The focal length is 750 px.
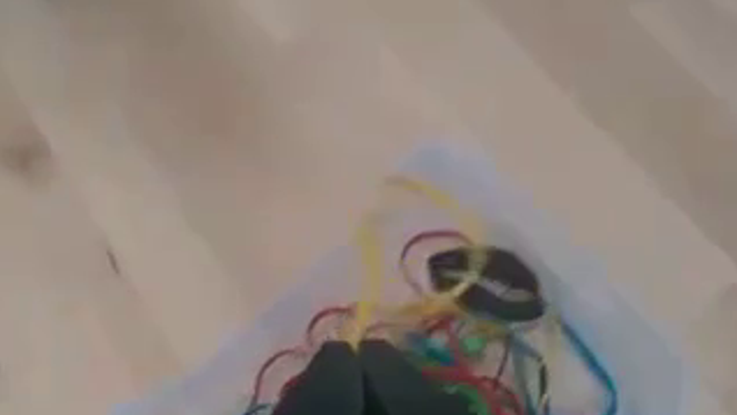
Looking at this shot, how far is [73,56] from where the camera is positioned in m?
0.444

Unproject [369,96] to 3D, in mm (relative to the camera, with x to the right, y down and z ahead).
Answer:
(-1, -58, 406)

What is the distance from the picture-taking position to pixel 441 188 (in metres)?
0.384

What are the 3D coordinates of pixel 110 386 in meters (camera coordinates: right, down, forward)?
(-0.135, 0.093, 0.376)

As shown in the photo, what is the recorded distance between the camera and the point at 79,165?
16.51 inches

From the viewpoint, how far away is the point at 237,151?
0.407 metres

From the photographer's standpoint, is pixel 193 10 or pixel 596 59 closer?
pixel 596 59

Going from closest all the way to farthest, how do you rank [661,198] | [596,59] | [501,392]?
[501,392] → [661,198] → [596,59]

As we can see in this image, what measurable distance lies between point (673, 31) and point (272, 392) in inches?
10.36

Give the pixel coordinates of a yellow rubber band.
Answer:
(413,221)

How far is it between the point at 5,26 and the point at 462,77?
28.7 centimetres

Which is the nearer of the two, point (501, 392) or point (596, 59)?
point (501, 392)

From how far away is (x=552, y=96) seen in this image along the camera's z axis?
391mm

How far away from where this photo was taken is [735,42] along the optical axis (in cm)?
38.6

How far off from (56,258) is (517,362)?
25.1cm

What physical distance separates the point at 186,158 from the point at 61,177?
0.078 metres

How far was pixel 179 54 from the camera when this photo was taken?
0.433 m

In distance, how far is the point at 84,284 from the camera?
1.299ft

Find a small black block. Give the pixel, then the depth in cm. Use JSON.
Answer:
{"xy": [483, 279], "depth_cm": 36.0}
